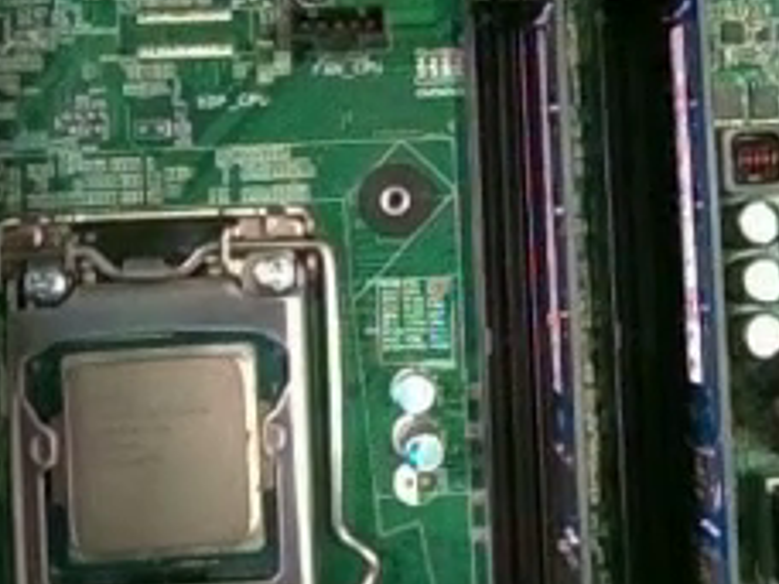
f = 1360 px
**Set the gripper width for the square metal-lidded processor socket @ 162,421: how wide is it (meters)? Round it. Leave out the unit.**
0.03

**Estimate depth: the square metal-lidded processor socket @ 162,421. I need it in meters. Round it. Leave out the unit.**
0.21

